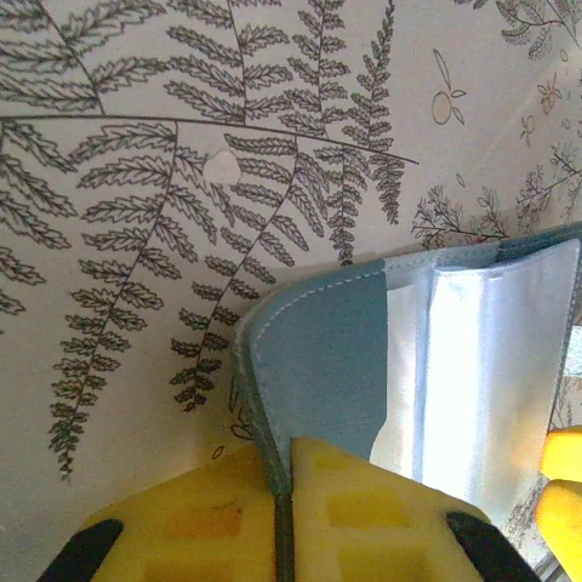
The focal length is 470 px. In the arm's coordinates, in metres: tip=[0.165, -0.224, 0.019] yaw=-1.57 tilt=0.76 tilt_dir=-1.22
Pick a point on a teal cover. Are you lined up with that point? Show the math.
Teal cover: pixel (326, 353)
Where the gripper would land, going straight down: (262, 451)
Offset right in the picture ~ 0.012 m
Offset up in the picture ~ 0.020 m
Picture right, in the arm's axes = (cos(yaw), sin(yaw)) = (cos(-1.57), sin(-1.57)) = (0.001, -1.000)
Picture up, in the arm's axes = (-sin(yaw), cos(yaw)) = (1.000, 0.001)
Move = offset right * picture right + offset up * picture up = 0.012 * (0.001, -1.000) + 0.020 * (1.000, 0.001) = (0.020, -0.012) m
New position = tip + move = (0.165, -0.224) + (0.020, -0.012) = (0.185, -0.236) m
Distance to move = sqrt(0.020**2 + (-0.012)**2) = 0.023 m
Lined up (within 0.02 m)? 0.023 >= 0.02, so no
